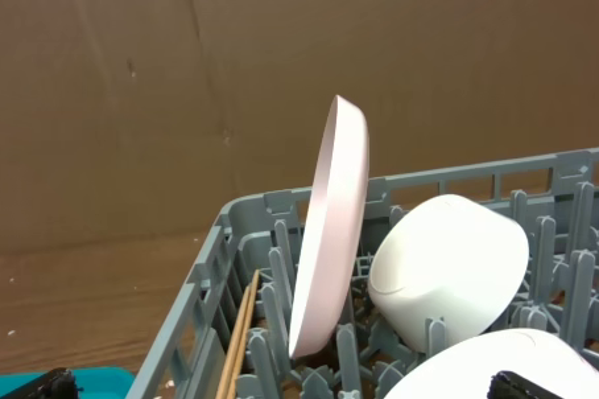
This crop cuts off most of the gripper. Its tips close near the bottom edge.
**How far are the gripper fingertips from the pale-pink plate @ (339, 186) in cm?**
Approx. 14.4 cm.

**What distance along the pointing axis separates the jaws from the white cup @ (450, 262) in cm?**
Approx. 16.5 cm.

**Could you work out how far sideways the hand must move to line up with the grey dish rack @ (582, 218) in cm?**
Right: 26.2 cm.

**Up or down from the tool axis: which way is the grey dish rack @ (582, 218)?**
Down.

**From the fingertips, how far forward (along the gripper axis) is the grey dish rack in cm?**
Approx. 27.4 cm.

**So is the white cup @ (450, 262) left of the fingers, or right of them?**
Right.

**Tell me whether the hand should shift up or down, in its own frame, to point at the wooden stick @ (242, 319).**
Down.

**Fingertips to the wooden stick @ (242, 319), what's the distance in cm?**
Approx. 29.5 cm.

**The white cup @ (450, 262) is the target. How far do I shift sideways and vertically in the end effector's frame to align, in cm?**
Right: 10.5 cm, down: 5.5 cm.

